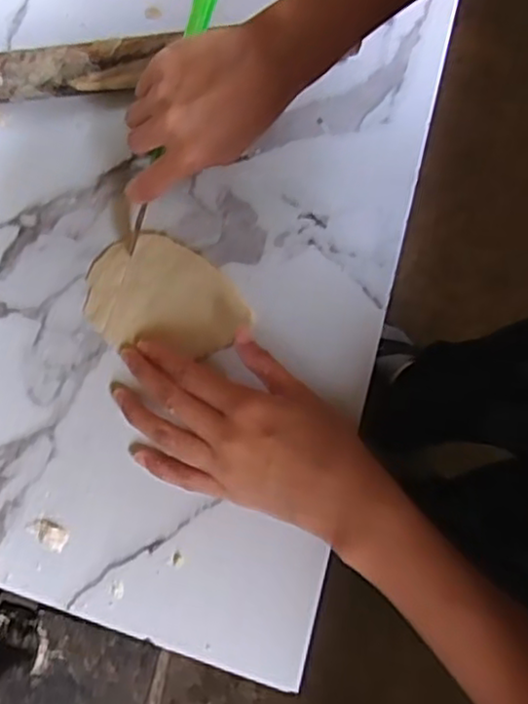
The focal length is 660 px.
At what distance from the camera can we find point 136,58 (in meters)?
0.417

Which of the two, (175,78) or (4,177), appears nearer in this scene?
(175,78)

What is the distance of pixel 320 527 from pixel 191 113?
23.2 centimetres

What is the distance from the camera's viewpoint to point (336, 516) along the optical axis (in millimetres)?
376

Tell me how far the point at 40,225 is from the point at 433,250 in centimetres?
101.3

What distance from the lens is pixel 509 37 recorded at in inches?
51.64

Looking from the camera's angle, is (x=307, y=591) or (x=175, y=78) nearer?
(x=175, y=78)

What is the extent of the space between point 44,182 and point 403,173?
0.252 m

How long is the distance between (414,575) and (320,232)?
206mm

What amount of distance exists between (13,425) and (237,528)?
0.152 meters

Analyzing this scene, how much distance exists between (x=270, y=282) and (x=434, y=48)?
0.697 feet

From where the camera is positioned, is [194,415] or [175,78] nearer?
[175,78]

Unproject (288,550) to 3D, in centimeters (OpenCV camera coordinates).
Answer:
(1.3, 10.8, 43.0)

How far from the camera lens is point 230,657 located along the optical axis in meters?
0.423

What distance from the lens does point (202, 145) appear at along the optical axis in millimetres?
355

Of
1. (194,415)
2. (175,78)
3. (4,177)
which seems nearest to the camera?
(175,78)

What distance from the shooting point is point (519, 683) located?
0.358 meters

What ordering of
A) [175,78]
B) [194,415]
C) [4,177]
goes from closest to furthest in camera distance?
[175,78] < [194,415] < [4,177]

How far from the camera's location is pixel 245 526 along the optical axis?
0.428 metres

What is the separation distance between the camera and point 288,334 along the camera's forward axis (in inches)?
17.10

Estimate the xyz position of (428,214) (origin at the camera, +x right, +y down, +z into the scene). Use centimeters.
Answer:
(33.2, -29.4, 133.8)

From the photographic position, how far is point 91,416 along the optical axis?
43.3 centimetres

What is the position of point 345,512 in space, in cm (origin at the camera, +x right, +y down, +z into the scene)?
(4.1, 7.5, 37.3)
